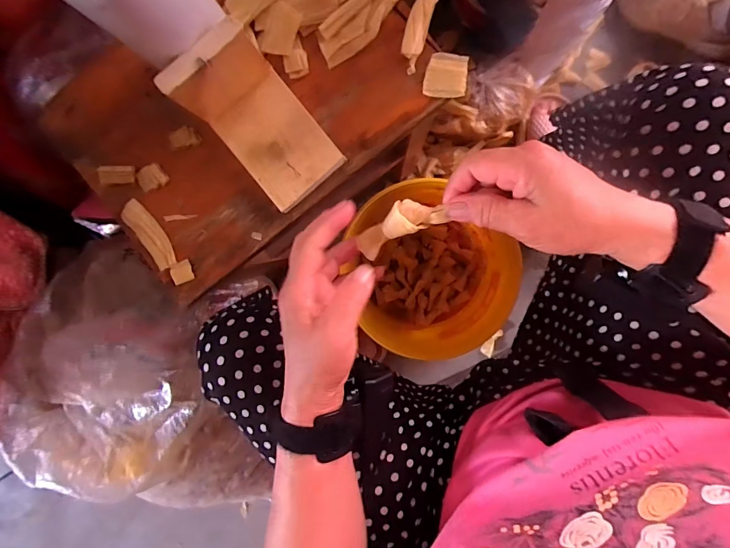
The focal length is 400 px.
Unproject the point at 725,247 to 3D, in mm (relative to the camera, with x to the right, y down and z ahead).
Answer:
(214, -16, 236)

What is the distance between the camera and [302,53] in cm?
36.5

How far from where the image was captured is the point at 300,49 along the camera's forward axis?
36.5cm

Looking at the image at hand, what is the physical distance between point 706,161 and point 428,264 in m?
0.462

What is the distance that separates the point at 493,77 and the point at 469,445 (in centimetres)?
59.8

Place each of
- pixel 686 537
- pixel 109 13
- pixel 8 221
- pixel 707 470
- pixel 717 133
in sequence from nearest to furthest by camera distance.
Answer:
pixel 686 537 < pixel 707 470 < pixel 109 13 < pixel 717 133 < pixel 8 221

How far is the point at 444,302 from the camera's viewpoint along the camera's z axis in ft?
2.367

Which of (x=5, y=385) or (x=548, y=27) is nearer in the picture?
(x=5, y=385)

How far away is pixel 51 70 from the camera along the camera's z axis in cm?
55.4

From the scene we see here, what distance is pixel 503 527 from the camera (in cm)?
25.1

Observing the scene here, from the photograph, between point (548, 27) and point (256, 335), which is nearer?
point (256, 335)

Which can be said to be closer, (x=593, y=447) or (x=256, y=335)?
(x=593, y=447)

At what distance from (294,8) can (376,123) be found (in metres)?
0.123

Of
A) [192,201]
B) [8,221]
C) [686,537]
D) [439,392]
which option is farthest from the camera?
[8,221]

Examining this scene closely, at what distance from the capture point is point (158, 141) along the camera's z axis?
0.401 metres

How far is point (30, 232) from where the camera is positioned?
58.9 centimetres

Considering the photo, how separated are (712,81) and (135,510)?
1138mm

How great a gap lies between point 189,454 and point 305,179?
1.361ft

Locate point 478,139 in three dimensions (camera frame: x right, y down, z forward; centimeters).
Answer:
(21.2, -24.9, 74.1)

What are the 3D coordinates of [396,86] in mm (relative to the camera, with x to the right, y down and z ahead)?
(29, -171, 363)

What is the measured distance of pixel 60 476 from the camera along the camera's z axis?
0.461 m

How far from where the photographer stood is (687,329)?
0.329 m

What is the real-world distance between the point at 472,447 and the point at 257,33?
418 mm
